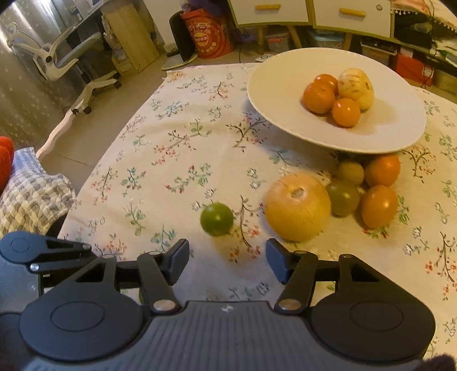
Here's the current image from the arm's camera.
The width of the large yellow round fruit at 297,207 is 5 cm.
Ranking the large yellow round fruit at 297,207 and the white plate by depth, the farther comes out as the white plate.
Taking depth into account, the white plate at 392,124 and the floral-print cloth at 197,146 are 23 cm apart.
